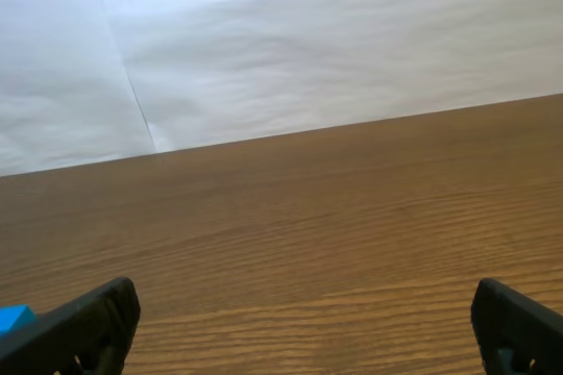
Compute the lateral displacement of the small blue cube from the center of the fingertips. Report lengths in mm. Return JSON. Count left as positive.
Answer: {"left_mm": 261}
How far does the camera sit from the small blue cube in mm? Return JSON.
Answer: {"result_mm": 305}
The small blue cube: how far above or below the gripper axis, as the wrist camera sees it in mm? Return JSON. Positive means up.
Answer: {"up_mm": -170}
